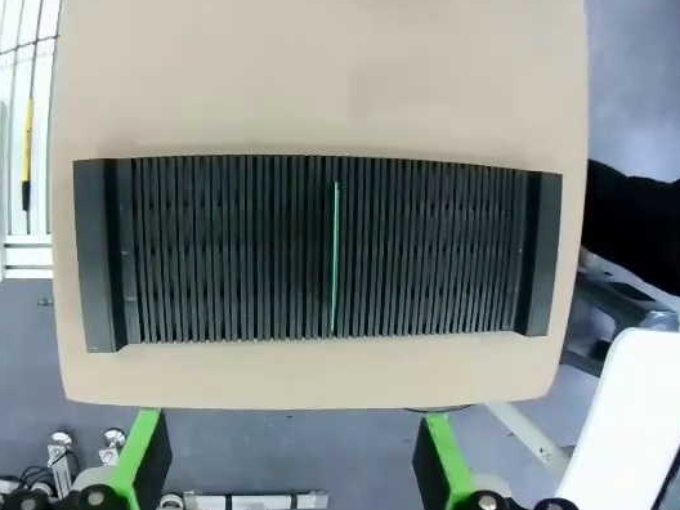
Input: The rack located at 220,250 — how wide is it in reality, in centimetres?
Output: 17.6 cm
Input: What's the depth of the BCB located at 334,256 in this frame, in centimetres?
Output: 43.6 cm
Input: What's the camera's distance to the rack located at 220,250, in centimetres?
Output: 42.4 cm
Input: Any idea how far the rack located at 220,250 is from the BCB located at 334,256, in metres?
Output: 0.107 m
